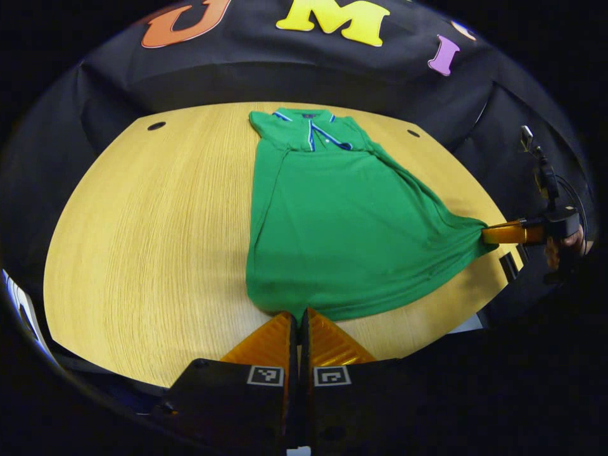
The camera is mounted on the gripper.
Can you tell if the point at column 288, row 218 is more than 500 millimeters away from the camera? no
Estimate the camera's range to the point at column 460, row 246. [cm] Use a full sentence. The point at column 460, row 246 appears at a camera distance of 23.8 centimeters.
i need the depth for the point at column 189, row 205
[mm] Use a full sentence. From the lens, the point at column 189, row 205 is about 226 millimeters away.
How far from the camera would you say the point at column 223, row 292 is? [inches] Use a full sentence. The range from the camera to the point at column 223, row 292 is 6.8 inches.
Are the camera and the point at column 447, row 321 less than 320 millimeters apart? yes
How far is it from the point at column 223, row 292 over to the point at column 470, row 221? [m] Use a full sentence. Between the point at column 223, row 292 and the point at column 470, row 221, the distance is 0.399 meters.
